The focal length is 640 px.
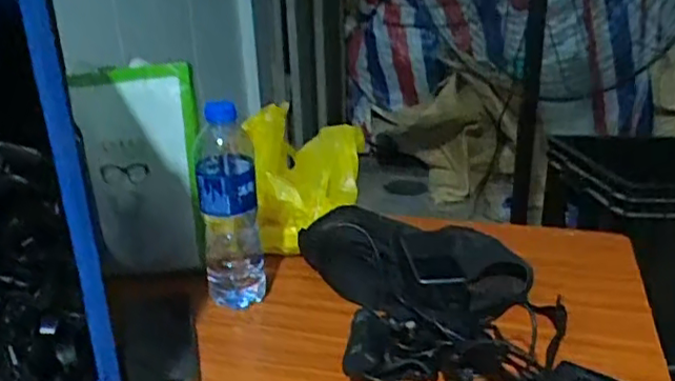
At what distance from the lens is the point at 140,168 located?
0.783 metres

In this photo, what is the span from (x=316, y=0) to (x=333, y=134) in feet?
2.497

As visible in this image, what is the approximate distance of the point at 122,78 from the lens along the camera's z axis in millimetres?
767

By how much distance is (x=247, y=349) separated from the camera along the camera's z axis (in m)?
0.673

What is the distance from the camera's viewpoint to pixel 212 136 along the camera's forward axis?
2.206 ft

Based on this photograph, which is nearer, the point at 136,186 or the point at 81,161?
the point at 81,161

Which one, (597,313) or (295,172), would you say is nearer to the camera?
(597,313)

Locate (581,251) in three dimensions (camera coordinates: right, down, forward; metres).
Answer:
(0.325, 0.080, 0.856)

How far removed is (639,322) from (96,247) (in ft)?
1.815

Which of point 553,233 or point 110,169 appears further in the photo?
point 553,233

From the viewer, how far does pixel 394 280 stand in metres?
0.761

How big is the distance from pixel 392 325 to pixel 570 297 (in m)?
0.274

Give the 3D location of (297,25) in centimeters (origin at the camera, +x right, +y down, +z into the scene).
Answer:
(-11.6, -47.1, 184.4)

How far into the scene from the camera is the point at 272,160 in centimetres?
100.1

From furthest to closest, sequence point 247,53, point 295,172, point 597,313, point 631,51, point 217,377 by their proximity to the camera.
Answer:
point 631,51
point 247,53
point 295,172
point 597,313
point 217,377

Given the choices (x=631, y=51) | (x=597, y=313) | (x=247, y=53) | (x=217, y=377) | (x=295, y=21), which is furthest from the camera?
(x=631, y=51)

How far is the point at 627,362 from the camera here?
641mm

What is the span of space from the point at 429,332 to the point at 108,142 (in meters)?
0.462

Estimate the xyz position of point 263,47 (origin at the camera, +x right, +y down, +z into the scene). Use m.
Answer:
(-0.233, -0.448, 2.028)

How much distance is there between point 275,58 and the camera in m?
2.015

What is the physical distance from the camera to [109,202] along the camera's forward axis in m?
0.794

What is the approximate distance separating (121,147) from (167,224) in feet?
0.367

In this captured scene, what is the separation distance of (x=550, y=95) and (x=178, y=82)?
1123 mm
